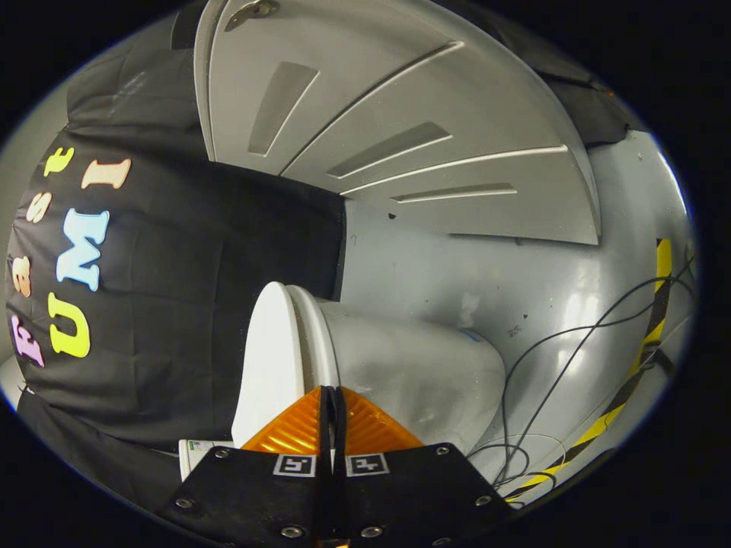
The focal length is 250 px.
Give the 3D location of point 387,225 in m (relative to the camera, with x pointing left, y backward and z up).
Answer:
(-0.085, -0.932, 0.210)

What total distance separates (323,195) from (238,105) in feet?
3.75

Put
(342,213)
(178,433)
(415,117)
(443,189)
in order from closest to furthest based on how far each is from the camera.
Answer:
1. (415,117)
2. (443,189)
3. (178,433)
4. (342,213)

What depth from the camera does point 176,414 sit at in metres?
0.69

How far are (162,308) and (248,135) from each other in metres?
0.92

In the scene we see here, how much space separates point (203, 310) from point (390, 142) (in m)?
0.97

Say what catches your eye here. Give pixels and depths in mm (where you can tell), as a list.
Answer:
- grey door [398,129]: 187 mm
- toilet lid [268,357]
- floor [520,281]: 457 mm

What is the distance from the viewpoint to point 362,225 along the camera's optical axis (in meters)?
1.11

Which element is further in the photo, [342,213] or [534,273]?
[342,213]

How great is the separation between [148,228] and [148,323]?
46.2cm

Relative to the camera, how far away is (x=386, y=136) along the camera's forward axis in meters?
0.20

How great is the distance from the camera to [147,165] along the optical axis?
2.346 ft

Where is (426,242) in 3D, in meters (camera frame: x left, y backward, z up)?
(-0.181, -0.713, 0.106)

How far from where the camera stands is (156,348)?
0.71 m

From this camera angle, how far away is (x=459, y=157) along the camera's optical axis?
209mm

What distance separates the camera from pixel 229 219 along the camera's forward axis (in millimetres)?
945

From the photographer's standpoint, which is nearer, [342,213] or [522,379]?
[522,379]

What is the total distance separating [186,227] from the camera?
2.733 ft
